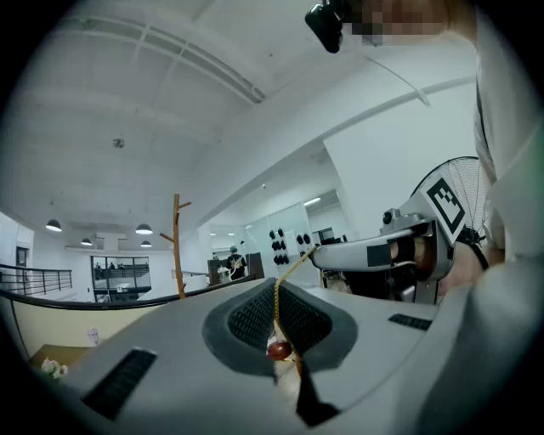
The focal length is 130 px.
camera-to-coat rack at (176,246) distance: 0.6 m.
camera range to the surface at (215,107): 1.7 m.
estimated depth of the surface at (380,255): 0.1 m.
estimated depth of the surface at (214,127): 2.1 m.
lens-to-surface at (213,280) distance: 2.3 m.
